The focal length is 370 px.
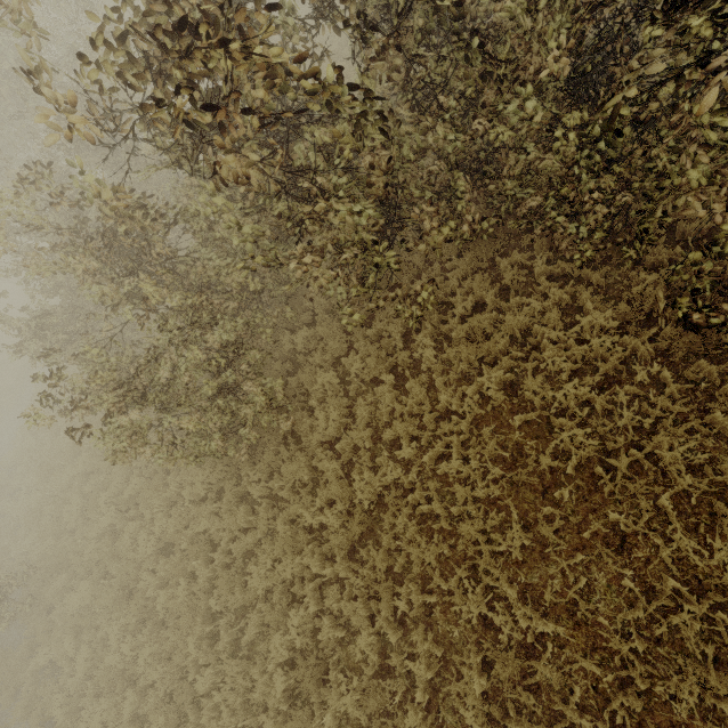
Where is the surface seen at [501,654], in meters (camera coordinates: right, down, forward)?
(1.91, 4.04, 5.08)

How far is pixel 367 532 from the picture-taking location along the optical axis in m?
6.94

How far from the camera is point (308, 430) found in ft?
27.2

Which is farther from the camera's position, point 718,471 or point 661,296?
point 718,471

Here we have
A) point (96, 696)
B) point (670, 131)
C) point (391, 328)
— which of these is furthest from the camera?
point (96, 696)

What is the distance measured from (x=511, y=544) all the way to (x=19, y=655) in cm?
1383

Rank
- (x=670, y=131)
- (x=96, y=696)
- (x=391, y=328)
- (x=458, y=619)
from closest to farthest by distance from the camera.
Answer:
(x=670, y=131), (x=458, y=619), (x=391, y=328), (x=96, y=696)

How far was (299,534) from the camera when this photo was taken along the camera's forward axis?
287 inches

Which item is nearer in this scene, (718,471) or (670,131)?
(670,131)

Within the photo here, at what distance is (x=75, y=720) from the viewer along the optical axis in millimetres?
8734

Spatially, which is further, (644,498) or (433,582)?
(433,582)

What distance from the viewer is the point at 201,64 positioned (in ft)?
10.8

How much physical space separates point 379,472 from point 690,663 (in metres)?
4.69

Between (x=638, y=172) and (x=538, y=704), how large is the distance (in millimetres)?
6705

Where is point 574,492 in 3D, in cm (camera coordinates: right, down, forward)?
(319, 195, 554)

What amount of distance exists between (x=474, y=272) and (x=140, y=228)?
639cm

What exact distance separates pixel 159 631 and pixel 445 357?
901cm

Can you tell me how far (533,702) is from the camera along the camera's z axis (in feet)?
15.1

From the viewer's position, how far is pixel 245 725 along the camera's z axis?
6.41 m

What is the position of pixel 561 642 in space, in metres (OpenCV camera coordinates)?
(2.69, 3.79, 4.96)

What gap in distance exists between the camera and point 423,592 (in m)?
6.06

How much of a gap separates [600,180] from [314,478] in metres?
7.20

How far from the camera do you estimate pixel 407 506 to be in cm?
674
